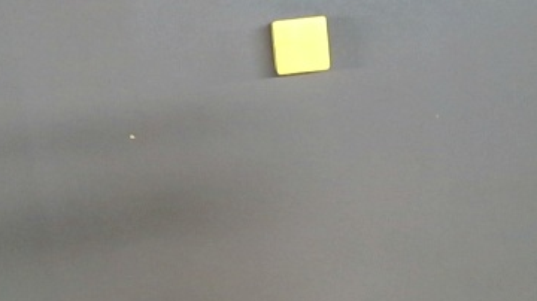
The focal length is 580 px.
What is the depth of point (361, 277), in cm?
61.0
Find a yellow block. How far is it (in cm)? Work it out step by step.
Position in the image: (299, 40)
Edge pixels: (274, 48), (329, 42)
Span in the image = √((329 − 274)² + (48 − 42)²) = 55 px
Physical span ≈ 5.0 cm
Depth = focal length × physical span / span in the image = 580 × 5.0 / 55 = 52.7 cm
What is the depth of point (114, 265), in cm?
61.8
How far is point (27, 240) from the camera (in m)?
0.62
